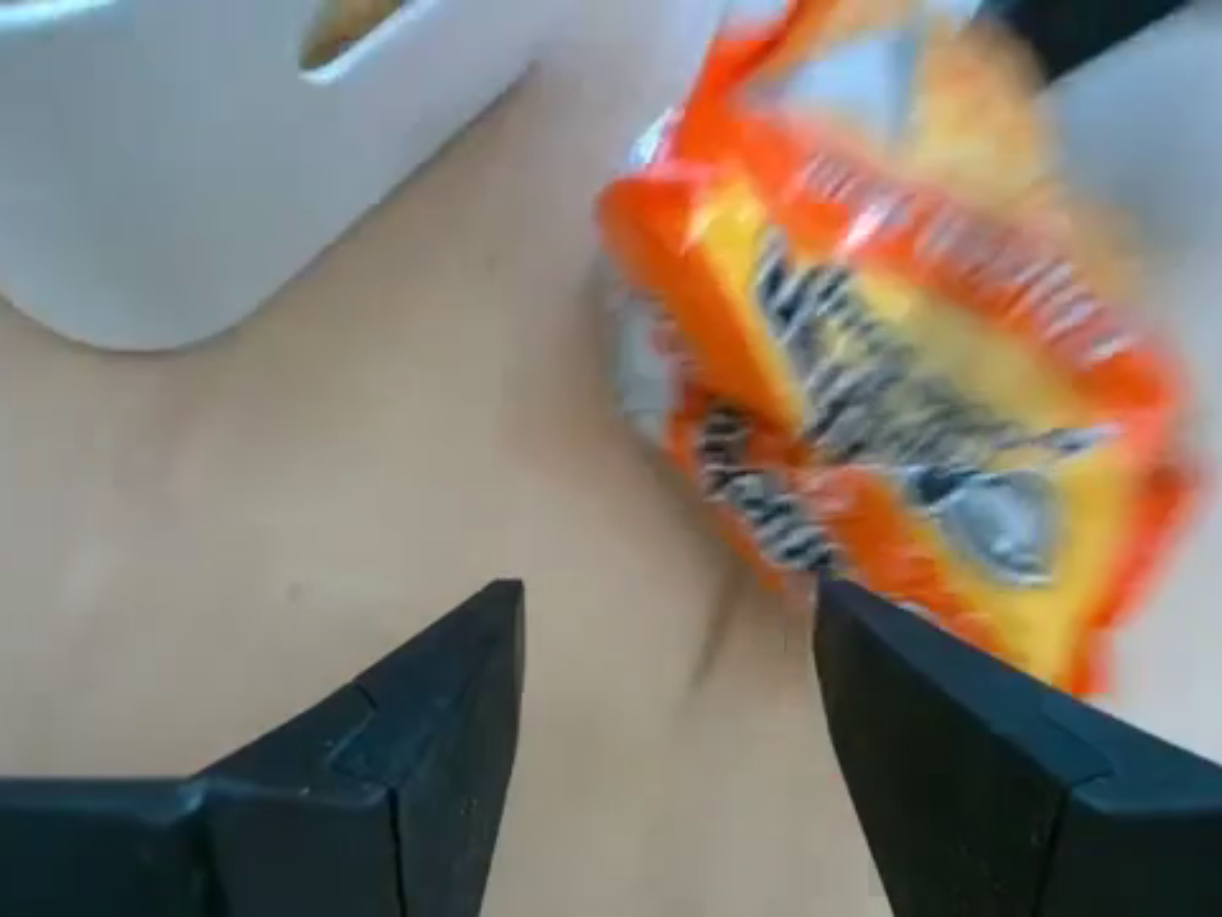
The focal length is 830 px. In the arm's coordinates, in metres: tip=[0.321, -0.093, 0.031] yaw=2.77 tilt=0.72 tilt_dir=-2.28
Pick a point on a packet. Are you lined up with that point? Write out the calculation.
Packet: pixel (902, 383)
Going straight down, the gripper lands at: (582, 645)
Error right in the image ≈ 0.045 m
Error up in the image ≈ 0.040 m
Image right, in the arm's axes = (cos(yaw), sin(yaw)) = (cos(2.77), sin(2.77)) = (-0.932, 0.363)
Image up, in the arm's axes = (-sin(yaw), cos(yaw)) = (-0.363, -0.932)
Move = error right × image right + error up × image up = 0.045 × (-0.932, 0.363) + 0.040 × (-0.363, -0.932) = (-0.056, -0.021) m
Target = tip + move = (0.321, -0.093) + (-0.056, -0.021) = (0.265, -0.114) m
Distance to move = √((-0.056)² + (-0.021)²) = 0.060 m
Lined up (within 0.02 m)? 0.060 ≥ 0.02, so no
